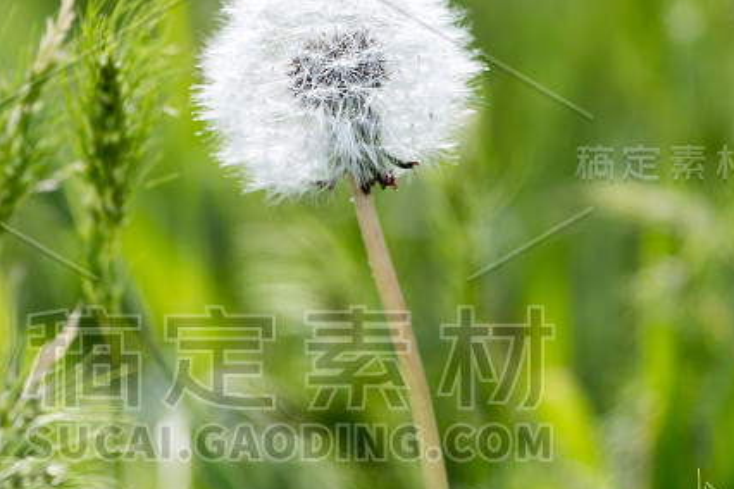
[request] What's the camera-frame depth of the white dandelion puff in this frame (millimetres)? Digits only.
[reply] 306
